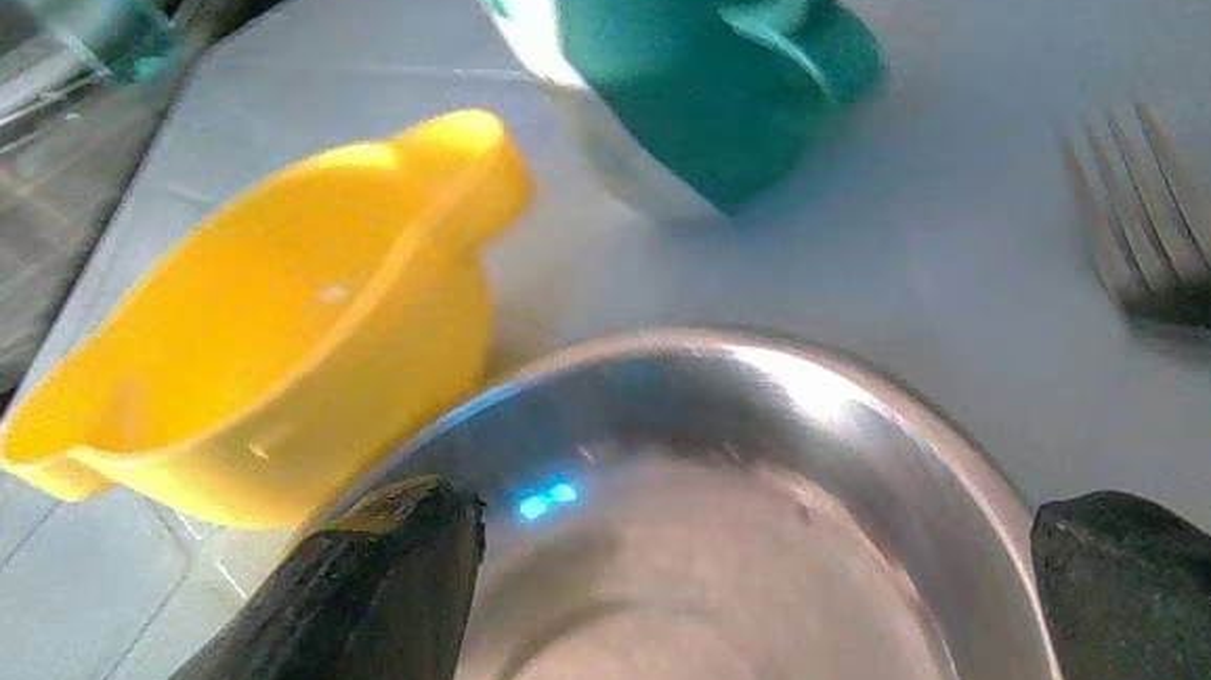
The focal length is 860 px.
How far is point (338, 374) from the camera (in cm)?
18.8
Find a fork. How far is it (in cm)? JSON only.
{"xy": [1172, 267], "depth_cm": 17.4}
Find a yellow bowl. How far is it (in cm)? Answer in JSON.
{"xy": [320, 355], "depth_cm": 18.3}
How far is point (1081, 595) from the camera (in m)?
0.087
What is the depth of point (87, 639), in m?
0.250
